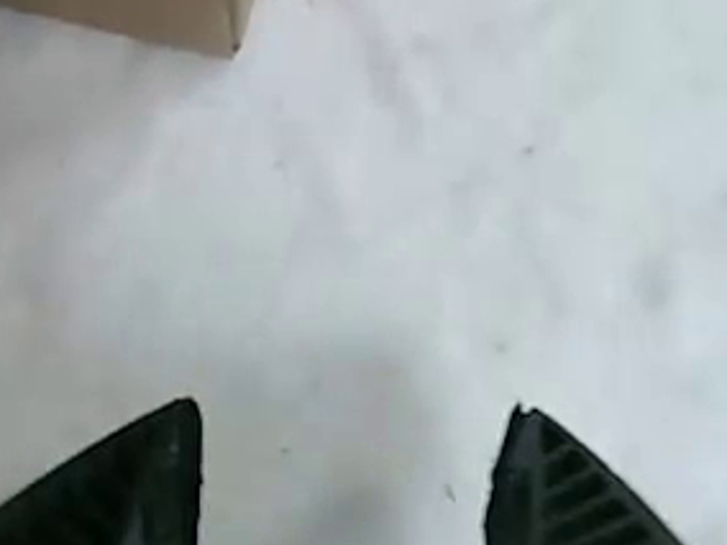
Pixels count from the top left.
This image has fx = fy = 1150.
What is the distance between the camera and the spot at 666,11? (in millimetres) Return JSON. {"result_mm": 165}
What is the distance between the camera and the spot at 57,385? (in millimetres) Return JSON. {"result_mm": 153}
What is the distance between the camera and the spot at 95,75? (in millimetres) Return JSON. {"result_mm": 161}
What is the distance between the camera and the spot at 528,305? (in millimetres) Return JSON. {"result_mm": 157}
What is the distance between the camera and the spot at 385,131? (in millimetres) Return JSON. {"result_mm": 161}
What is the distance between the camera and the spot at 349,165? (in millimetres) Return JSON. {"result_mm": 160}
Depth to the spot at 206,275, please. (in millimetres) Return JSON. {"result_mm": 156}
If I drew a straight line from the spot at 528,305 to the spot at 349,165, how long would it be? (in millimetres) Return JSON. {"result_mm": 31}
